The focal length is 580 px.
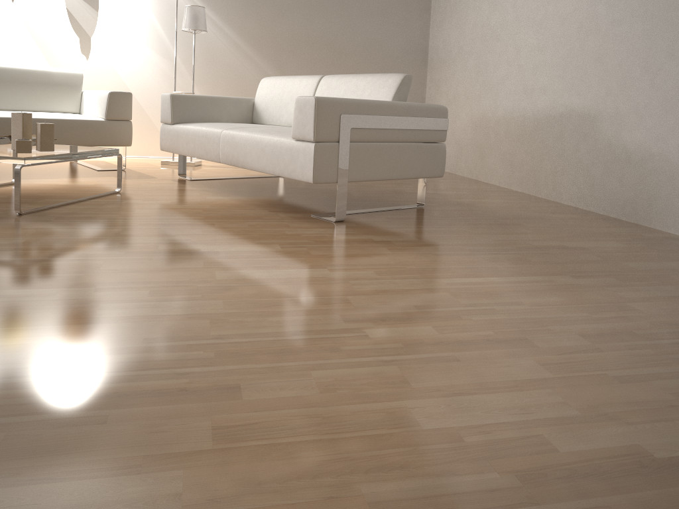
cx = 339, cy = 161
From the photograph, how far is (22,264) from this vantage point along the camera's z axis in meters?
1.79

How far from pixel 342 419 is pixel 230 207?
81.1 inches

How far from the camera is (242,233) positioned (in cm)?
238

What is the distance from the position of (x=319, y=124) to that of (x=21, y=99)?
281 centimetres

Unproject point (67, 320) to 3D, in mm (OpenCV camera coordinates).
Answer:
(-638, 373, 1365)

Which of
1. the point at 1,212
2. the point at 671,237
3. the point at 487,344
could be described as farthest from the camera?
the point at 671,237

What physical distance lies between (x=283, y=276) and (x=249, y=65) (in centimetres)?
394

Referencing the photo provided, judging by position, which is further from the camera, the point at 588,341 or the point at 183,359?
the point at 588,341

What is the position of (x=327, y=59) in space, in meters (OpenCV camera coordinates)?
(-0.11, -0.99, 5.64)

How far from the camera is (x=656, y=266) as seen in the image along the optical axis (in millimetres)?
2169

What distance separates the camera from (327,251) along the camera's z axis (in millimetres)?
2146

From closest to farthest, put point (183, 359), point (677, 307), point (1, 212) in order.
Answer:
1. point (183, 359)
2. point (677, 307)
3. point (1, 212)

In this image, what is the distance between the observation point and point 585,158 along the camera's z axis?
3.48m

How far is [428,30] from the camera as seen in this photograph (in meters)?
5.86

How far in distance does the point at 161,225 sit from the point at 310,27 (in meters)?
3.51

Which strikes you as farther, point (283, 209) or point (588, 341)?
point (283, 209)

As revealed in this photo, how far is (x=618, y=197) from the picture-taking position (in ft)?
10.5

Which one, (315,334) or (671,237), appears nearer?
(315,334)

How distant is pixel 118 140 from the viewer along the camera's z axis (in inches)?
162

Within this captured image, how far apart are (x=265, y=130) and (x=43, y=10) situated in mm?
3115

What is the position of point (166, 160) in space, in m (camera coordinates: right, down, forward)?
(-1.43, -0.01, 4.80)

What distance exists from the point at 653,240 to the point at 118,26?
4.51 m

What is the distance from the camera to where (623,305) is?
168cm
